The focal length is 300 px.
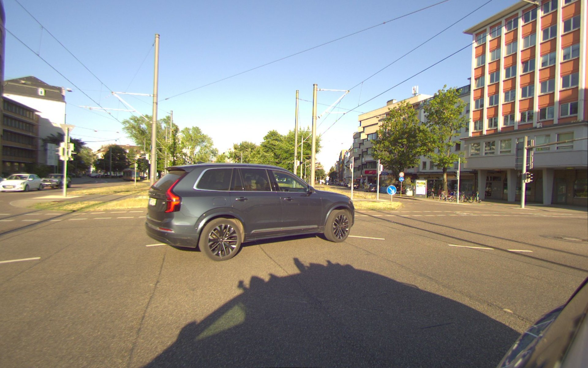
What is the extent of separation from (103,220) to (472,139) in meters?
44.4

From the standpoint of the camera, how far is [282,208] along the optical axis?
20.2 feet

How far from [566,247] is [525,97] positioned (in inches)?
1421

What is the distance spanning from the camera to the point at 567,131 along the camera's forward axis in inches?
1223

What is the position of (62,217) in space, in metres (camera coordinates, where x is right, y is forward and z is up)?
(-8.07, 10.80, -1.27)

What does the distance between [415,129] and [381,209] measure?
116 feet

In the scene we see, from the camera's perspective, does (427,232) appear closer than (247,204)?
No

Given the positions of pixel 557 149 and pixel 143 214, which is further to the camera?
pixel 557 149

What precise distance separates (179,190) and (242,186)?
1196 millimetres

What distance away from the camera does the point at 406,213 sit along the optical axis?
574 inches

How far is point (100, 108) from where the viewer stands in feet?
67.6

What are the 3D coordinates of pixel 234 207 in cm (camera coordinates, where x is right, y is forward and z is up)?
(-102, 554, -47)

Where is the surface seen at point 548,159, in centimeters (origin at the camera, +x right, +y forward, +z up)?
(2745, 3237, 212)

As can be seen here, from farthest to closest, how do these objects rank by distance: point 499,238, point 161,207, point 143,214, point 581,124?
point 581,124 > point 499,238 > point 143,214 > point 161,207

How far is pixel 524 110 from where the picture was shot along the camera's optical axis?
123 ft

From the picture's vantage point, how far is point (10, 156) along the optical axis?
66911mm

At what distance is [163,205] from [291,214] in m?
2.53

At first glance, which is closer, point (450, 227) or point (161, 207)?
point (161, 207)

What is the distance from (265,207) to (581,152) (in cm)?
3744

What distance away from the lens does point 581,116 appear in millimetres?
29978

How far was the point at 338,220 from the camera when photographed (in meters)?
7.23

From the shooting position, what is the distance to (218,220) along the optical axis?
538 cm

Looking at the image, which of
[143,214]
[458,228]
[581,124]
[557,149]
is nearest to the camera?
[143,214]
